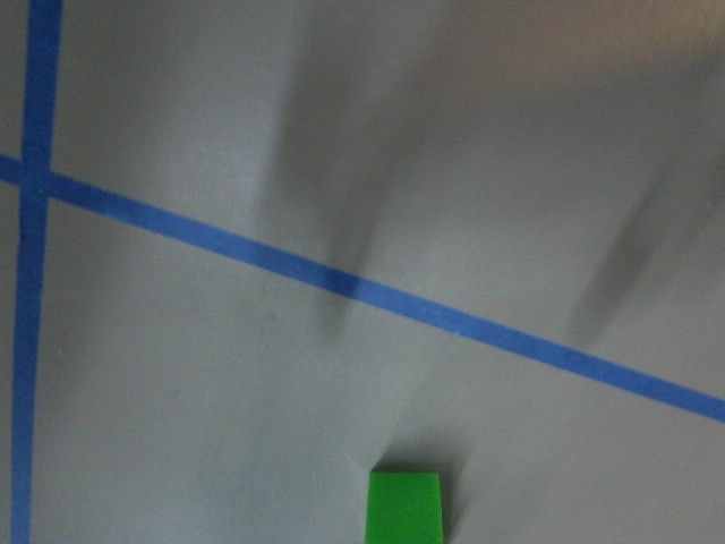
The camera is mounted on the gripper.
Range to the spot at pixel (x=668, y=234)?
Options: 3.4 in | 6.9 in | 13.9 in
6.9 in
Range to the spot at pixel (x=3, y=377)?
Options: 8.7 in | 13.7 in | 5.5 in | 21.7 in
8.7 in
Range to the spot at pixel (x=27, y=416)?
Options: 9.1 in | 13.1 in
9.1 in
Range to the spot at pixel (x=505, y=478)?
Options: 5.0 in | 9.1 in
9.1 in
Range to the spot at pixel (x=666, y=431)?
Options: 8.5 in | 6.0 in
8.5 in
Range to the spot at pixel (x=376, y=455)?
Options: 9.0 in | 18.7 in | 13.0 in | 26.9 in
9.0 in
